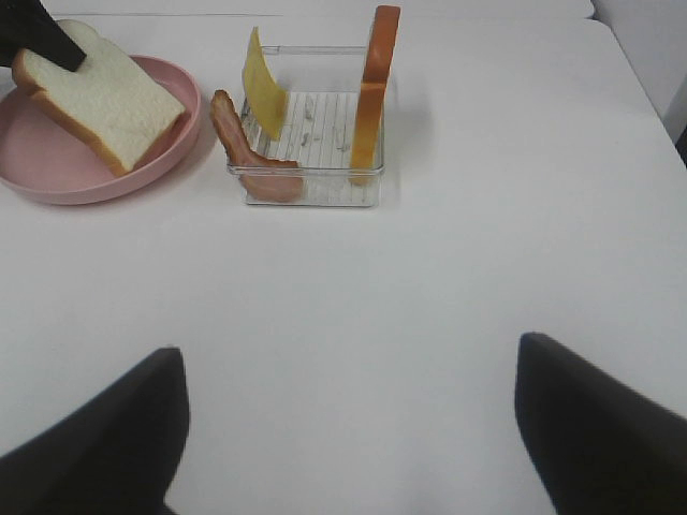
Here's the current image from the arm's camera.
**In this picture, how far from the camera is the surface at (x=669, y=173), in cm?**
49.5 centimeters

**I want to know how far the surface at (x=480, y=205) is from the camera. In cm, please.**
47.4 centimeters

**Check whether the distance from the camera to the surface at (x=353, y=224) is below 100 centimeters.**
yes

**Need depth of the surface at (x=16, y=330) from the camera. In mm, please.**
402 millimeters

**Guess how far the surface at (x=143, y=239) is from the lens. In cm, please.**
45.6 centimeters

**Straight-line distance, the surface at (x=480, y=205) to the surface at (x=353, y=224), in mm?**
114 millimeters

